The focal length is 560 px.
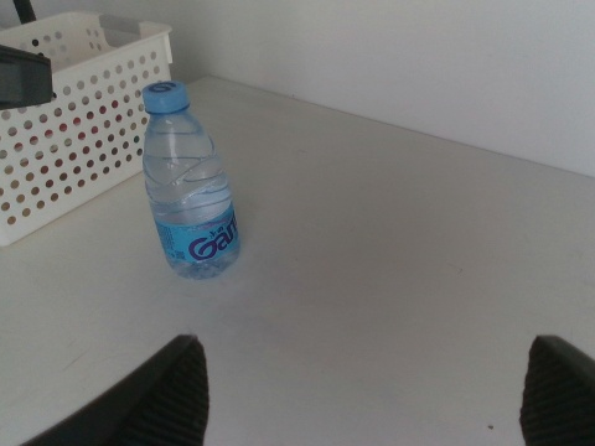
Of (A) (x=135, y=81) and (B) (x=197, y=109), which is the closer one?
(A) (x=135, y=81)

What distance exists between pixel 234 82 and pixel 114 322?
502 millimetres

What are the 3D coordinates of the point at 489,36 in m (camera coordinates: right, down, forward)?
(0.195, -0.190, 0.565)

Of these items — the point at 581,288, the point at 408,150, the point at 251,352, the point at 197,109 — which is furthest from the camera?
the point at 197,109

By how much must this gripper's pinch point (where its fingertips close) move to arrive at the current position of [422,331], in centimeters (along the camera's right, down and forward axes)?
(8.0, 4.9, 29.9)

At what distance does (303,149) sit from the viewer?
69.5 centimetres

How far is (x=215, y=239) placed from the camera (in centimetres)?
46.8

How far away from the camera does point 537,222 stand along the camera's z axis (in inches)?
20.68

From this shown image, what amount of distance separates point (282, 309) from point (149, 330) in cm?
10.4

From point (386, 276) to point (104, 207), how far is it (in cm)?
31.6

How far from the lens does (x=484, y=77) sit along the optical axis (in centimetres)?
58.9

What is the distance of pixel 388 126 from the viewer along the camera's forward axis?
2.405ft

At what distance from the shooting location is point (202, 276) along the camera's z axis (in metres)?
0.488

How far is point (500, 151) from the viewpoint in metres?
0.623

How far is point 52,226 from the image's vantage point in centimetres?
58.3

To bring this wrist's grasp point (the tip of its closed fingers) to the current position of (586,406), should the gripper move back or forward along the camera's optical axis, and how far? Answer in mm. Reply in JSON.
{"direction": "back", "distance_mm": 29}

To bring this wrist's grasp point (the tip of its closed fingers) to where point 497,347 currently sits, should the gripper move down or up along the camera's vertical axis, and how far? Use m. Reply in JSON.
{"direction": "down", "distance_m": 0.057}

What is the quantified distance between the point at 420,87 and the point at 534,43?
13.8cm

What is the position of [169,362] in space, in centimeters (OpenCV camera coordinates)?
(-2.3, 2.5, 10.1)

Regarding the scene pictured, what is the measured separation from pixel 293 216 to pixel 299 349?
0.185 metres

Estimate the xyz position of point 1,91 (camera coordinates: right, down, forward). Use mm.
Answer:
(-148, -66, 292)

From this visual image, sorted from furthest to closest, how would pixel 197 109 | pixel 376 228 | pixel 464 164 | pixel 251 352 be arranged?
pixel 197 109, pixel 464 164, pixel 376 228, pixel 251 352

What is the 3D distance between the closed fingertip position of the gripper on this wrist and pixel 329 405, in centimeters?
26.5

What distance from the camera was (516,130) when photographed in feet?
1.961

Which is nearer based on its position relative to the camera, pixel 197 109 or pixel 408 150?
pixel 408 150

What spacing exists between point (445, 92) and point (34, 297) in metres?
0.464

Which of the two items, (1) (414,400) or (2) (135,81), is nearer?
(1) (414,400)
